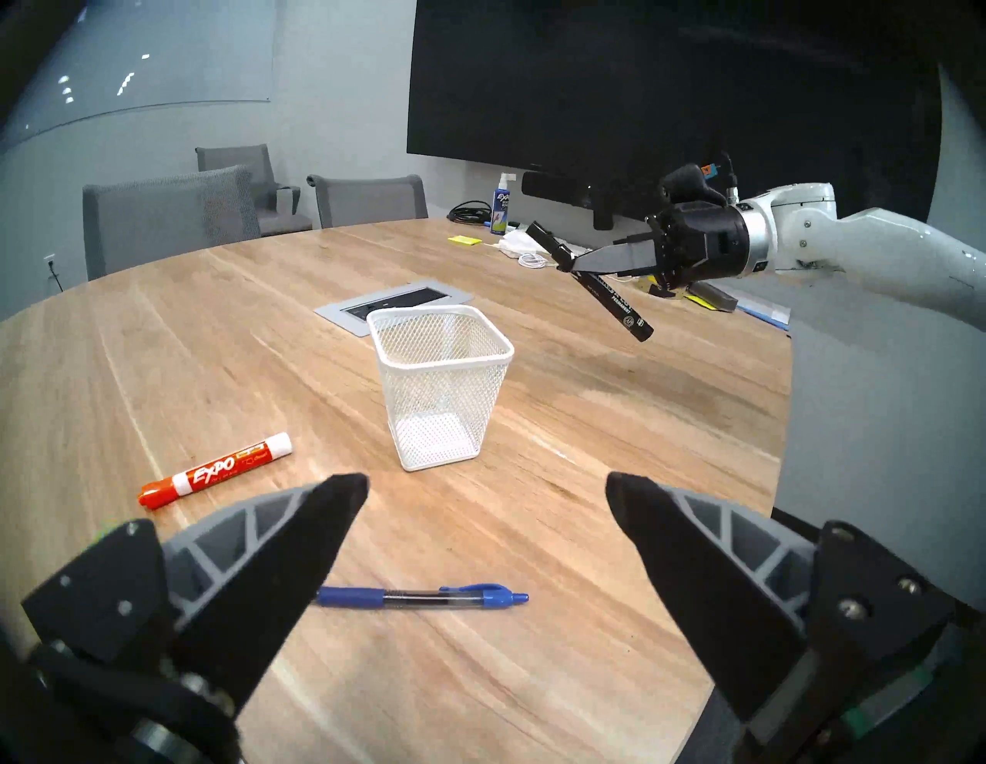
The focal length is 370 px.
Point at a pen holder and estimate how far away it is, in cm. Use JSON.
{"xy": [463, 372], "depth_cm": 25.9}
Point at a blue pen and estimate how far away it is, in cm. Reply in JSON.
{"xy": [480, 595], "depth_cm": 22.0}
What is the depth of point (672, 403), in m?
0.450
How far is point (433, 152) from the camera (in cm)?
132.9
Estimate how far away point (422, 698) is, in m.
0.173
